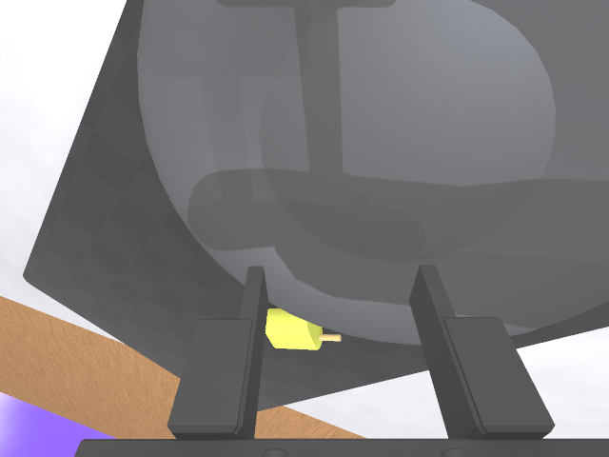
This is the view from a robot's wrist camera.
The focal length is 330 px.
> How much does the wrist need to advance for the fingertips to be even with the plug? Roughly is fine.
approximately 0.05 m
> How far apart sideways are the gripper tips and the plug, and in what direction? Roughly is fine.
left by 0.02 m
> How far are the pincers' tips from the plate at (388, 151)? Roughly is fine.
approximately 0.07 m
